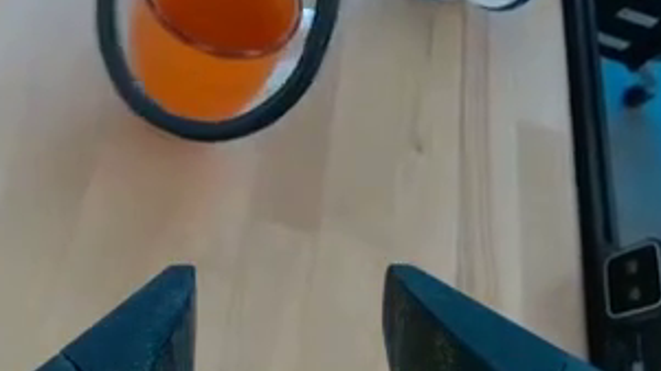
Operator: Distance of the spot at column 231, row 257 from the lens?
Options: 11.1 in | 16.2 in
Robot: 16.2 in
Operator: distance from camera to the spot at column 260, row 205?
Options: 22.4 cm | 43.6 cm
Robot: 43.6 cm
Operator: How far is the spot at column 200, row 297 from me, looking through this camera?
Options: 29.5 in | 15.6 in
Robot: 15.6 in
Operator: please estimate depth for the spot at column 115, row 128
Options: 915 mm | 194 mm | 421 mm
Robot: 421 mm
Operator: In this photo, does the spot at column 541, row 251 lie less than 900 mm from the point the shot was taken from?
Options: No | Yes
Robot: Yes
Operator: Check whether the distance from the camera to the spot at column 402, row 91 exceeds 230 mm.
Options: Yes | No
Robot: Yes
